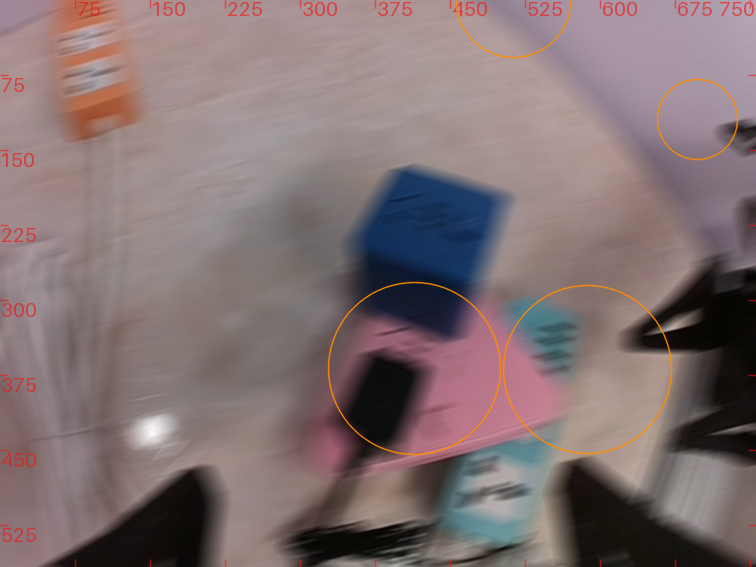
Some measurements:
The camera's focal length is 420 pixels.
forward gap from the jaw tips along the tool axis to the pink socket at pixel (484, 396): 10 cm
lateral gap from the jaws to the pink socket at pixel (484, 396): Right: 5 cm
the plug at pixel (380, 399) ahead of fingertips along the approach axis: 6 cm
